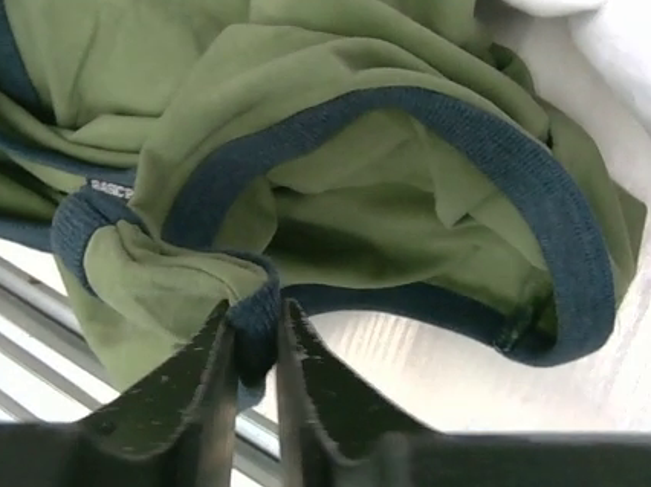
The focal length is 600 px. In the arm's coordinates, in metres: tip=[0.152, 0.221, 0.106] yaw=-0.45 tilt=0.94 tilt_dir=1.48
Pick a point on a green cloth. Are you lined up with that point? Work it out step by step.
Green cloth: at (196, 2)
Where the gripper would land if it went straight down: (350, 280)
Gap right in the image ≈ -0.036 m
Gap up in the image ≈ 0.091 m
Image right, in the arm's axes = (cos(yaw), sin(yaw)) = (cos(-0.45), sin(-0.45)) = (0.900, -0.435)
Image up, in the arm's axes = (-sin(yaw), cos(yaw)) = (0.435, 0.900)
Move = gap right · image right + gap up · image up = -0.036 · (0.900, -0.435) + 0.091 · (0.435, 0.900) = (0.007, 0.098) m
Target = tip + move = (0.152, 0.221) + (0.007, 0.098) = (0.159, 0.319) m
Distance to move = √(0.007² + 0.098²) = 0.098 m
Lined up (within 0.02 m)? 0.098 ≥ 0.02, so no
